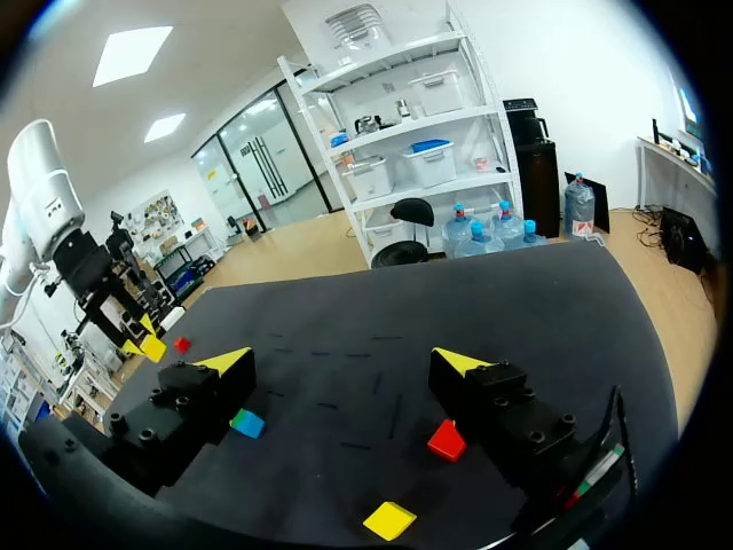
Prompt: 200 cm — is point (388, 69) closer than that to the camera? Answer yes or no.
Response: Yes

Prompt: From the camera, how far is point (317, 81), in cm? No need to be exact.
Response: 117 cm

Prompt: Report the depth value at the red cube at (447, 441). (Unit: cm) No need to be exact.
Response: 16 cm

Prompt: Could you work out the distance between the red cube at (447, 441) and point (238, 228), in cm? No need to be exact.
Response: 487 cm

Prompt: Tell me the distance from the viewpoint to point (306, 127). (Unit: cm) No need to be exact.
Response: 296 cm

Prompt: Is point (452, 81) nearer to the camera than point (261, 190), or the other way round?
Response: Point (452, 81)

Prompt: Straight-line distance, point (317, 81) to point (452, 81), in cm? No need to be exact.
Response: 81 cm

